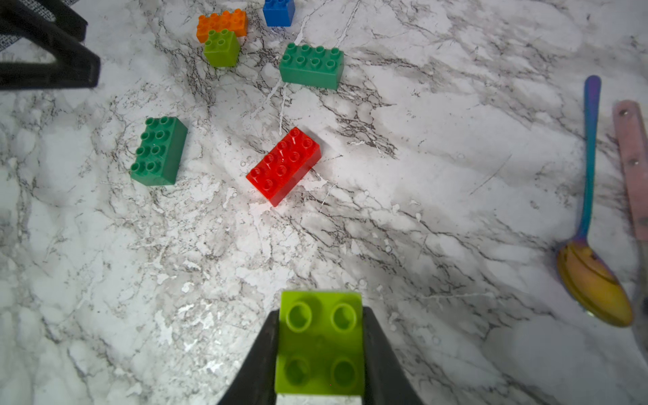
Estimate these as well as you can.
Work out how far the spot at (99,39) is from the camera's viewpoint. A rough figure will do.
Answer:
34 cm
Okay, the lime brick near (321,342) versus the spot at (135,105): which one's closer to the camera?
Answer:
The lime brick near (321,342)
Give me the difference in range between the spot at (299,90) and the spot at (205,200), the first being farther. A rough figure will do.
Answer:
4 cm
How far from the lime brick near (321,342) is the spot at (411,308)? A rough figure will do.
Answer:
12 cm
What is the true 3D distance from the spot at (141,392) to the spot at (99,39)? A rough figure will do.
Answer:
44 cm
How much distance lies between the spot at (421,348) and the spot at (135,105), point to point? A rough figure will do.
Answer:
38 cm
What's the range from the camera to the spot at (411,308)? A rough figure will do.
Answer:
17 cm
